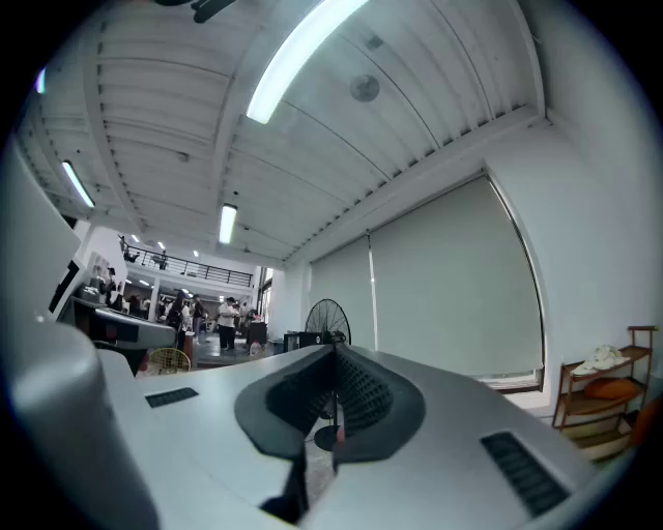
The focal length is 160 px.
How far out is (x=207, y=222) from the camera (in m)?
2.605

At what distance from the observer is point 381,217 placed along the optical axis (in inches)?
91.25

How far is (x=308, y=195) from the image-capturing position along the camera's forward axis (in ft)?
7.474

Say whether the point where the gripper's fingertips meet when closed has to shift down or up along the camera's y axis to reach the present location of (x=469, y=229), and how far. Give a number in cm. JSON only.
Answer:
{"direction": "up", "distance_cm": 42.3}

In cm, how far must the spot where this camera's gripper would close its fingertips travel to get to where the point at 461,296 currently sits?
178.7

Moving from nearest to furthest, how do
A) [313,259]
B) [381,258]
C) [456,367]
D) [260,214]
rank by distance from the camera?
1. [456,367]
2. [381,258]
3. [260,214]
4. [313,259]

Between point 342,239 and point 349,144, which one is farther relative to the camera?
point 342,239

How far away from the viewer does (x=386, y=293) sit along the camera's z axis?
2.048m

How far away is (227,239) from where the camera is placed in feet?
8.477

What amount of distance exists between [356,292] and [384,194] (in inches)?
60.78

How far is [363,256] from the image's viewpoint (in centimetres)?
256.4

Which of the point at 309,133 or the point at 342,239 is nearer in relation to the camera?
the point at 309,133

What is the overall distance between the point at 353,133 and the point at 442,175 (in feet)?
3.816

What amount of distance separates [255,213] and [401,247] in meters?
2.524

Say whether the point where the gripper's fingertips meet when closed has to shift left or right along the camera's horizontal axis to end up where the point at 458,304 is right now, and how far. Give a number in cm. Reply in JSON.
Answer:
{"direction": "right", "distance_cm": 124.7}

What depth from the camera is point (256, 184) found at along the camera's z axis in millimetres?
2001

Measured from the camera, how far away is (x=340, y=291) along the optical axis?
9.153 feet

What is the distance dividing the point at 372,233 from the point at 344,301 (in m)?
1.248

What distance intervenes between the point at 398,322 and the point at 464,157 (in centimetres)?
212.3

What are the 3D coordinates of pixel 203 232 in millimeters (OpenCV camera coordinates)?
(-2989, -700, 2884)

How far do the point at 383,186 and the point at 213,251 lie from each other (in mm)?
4240

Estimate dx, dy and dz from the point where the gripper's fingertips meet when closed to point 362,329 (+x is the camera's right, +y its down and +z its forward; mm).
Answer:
(392, 935, 2104)

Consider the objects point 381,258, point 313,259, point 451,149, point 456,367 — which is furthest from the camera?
point 313,259

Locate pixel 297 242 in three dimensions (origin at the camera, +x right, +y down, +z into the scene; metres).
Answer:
(-0.916, -0.495, 3.673)

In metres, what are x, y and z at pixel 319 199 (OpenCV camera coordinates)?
(-0.262, -1.020, 2.379)

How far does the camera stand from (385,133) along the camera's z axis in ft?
4.549

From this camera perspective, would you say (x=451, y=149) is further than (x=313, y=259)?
No
